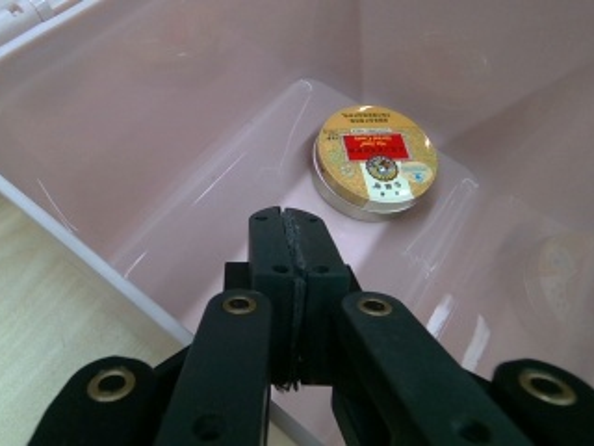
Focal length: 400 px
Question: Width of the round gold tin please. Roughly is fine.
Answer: 70 mm.

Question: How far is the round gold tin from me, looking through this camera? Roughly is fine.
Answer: 231 mm.

